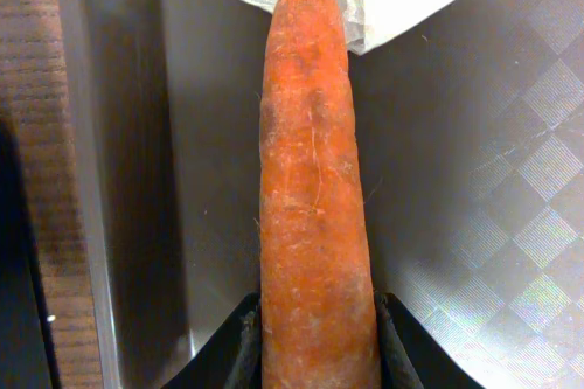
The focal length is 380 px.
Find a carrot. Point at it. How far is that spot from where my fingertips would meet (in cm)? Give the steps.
Where the fingertips would meet: at (318, 313), depth ≈ 9.5 cm
Carrot: at (320, 352), depth ≈ 7.2 cm
Ahead = object depth - fingertip depth = 7.2 - 9.5 = -2.3 cm
Right of the fingertips ≈ 0.1 cm
Down from the fingertips ≈ -0.1 cm
Total distance = sqrt(ahead^2 + right^2 + down^2) = sqrt((-2.3)^2 + 0.1^2 + (-0.1)^2) = 2.3 cm
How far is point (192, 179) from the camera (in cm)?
9.3
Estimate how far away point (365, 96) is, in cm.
9.0
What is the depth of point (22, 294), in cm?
9.5
